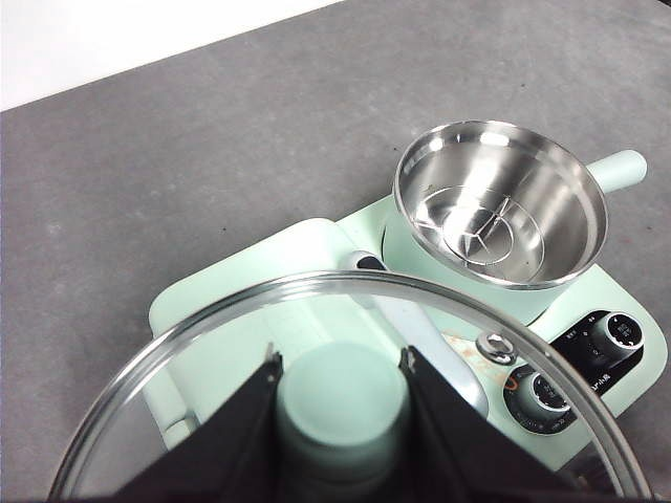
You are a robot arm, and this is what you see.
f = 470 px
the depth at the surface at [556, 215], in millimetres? 386 mm.
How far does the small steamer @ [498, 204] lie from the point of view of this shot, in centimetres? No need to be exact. 41 cm.
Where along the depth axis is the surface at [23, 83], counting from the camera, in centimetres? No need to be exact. 55 cm.
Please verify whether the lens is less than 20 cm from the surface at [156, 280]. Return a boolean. False
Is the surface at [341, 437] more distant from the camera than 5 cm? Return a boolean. True
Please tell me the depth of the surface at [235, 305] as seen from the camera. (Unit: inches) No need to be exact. 7 in.
